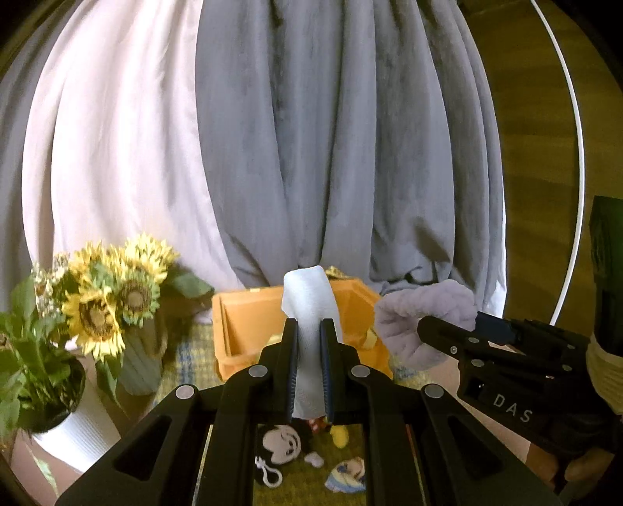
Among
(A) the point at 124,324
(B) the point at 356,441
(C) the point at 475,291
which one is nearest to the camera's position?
(A) the point at 124,324

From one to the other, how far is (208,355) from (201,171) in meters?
0.38

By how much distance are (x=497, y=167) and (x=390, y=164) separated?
0.26 metres

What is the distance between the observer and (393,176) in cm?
48.1

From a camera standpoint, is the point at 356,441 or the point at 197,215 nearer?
the point at 356,441

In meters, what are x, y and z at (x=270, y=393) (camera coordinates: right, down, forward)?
(-0.013, 0.045, 0.074)

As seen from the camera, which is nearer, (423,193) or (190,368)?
(190,368)

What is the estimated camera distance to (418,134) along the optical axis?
40.3 cm

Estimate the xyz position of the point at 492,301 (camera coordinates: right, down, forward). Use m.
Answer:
(0.493, 0.100, 0.495)

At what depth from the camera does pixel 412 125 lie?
404 mm

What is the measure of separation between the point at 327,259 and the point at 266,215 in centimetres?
16.2

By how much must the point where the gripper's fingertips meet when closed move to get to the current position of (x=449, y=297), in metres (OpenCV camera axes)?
(0.090, -0.014, 0.001)

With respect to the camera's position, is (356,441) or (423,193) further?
(423,193)

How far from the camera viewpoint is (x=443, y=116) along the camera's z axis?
14.84 inches

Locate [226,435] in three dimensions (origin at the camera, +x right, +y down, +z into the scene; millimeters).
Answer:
(-21, 44, 47)

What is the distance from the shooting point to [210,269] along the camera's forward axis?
0.48 metres

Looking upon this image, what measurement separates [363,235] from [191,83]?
0.49 m

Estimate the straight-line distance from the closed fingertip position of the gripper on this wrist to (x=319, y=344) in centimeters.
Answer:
1.5

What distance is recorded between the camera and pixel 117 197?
0.34 metres

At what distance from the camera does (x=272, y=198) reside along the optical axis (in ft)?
1.35

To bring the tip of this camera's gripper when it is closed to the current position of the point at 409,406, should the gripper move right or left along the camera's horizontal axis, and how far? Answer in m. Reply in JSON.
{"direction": "right", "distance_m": 0.033}

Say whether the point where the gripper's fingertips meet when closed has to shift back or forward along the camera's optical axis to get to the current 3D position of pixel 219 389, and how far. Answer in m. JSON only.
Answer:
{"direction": "back", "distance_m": 0.059}

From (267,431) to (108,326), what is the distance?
0.757 feet

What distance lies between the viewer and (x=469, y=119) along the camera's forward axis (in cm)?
35.1

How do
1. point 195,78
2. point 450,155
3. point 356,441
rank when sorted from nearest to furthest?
point 356,441 → point 195,78 → point 450,155

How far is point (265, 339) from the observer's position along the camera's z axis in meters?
0.46

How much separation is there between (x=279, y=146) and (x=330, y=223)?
183mm
